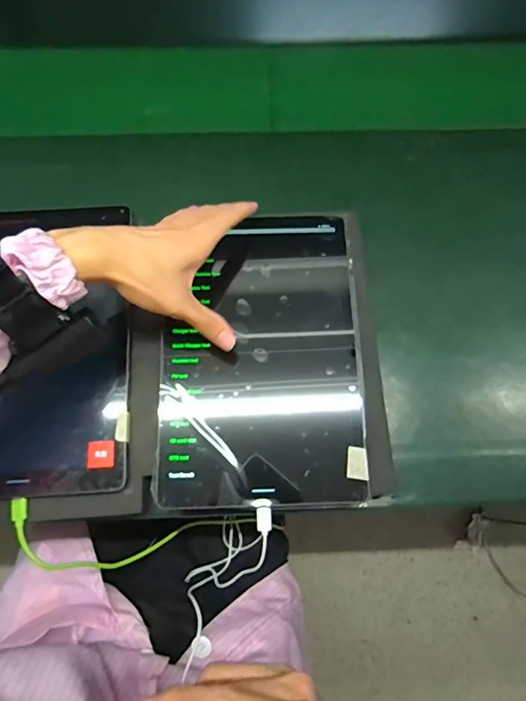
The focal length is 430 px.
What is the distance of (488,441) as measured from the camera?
1.272ft

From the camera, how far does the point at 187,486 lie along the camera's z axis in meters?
0.34

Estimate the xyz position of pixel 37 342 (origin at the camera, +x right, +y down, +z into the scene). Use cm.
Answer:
(-15.7, -0.5, 29.8)

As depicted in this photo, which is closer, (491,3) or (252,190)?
(252,190)

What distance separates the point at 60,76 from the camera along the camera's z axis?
20.93 inches

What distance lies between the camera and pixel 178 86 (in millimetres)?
473

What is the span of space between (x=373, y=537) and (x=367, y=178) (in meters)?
0.84

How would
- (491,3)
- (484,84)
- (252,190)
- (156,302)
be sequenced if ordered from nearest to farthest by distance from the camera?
1. (156,302)
2. (252,190)
3. (484,84)
4. (491,3)

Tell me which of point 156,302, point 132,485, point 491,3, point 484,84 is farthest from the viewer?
point 491,3

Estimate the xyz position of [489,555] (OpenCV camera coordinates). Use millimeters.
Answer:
(533, 484, 1013)

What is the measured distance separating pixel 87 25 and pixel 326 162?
0.52 m

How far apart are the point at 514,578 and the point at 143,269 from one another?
1.14 m

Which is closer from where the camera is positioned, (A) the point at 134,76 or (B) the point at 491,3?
(A) the point at 134,76

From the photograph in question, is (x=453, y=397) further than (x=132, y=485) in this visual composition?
Yes

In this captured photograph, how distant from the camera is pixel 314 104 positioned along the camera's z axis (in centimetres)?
50.9

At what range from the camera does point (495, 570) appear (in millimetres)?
1006

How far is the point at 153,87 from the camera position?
0.48m

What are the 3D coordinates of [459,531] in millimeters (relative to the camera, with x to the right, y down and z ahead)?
(460, 424, 1004)

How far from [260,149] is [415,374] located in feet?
0.93

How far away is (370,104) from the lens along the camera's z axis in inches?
20.33

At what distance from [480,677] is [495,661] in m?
0.05

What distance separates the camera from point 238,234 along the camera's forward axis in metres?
0.39

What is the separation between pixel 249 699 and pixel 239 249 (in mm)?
319
